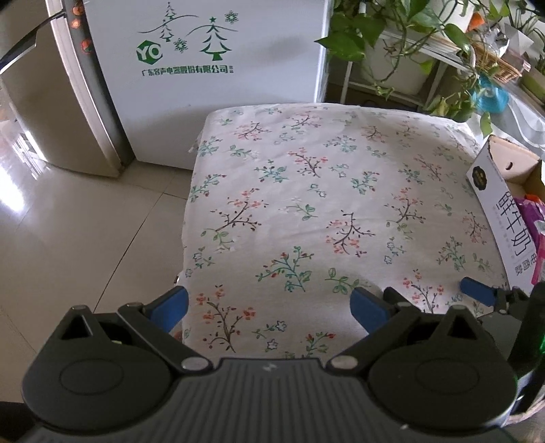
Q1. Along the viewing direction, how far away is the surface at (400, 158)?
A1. 333 millimetres.

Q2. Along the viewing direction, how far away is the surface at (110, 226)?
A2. 592 millimetres.

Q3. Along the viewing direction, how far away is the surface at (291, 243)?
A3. 249 millimetres.

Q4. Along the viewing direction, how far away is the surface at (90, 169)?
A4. 643 millimetres.

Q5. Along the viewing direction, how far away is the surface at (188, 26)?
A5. 315 millimetres.

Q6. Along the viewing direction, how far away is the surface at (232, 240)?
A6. 249 millimetres.

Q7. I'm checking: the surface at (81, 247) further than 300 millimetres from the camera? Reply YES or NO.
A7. YES.

